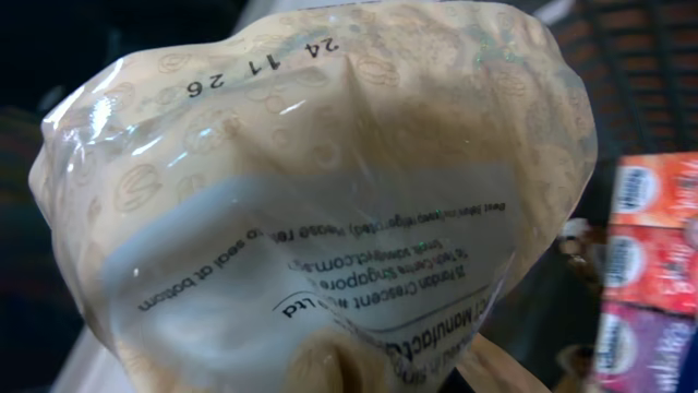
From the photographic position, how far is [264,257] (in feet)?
0.241

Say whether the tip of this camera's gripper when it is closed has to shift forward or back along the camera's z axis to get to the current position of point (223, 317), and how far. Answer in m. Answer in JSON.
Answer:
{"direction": "back", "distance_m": 0.023}

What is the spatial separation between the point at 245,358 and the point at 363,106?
2.29 inches

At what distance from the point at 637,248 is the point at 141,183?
9.56 inches

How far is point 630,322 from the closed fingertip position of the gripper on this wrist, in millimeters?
188

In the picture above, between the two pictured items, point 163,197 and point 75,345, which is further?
point 75,345

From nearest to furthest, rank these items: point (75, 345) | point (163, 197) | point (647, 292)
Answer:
point (163, 197) → point (647, 292) → point (75, 345)

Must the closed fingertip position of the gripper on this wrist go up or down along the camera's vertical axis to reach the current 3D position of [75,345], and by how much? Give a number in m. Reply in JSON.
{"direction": "down", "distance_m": 0.128}

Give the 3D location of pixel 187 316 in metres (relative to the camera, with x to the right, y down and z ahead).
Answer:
(-0.033, 0.024, 0.071)

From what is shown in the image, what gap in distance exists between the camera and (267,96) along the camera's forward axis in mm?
76

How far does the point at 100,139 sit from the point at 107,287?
0.101 feet

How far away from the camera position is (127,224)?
0.070m

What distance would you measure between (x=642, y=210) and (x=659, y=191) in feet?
0.042

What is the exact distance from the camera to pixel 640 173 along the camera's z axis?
20.6 centimetres

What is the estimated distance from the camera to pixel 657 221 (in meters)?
0.195

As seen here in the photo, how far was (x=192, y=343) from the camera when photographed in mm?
71

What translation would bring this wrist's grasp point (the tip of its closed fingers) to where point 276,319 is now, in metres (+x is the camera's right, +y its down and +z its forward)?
(-0.014, -0.009, -0.023)

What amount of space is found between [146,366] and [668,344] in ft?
0.772

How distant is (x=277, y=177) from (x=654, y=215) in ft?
0.733

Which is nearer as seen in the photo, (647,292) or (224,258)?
(224,258)

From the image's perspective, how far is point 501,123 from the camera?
0.094 m

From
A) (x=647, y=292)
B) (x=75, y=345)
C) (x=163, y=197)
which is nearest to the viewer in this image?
(x=163, y=197)

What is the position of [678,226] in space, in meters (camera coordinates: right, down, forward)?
(0.176, 0.015, 0.188)

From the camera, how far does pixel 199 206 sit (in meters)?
0.070

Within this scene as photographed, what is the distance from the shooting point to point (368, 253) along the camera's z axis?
0.261 feet

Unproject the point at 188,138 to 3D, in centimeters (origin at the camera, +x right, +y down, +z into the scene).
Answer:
(-3.3, -1.2, 7.2)
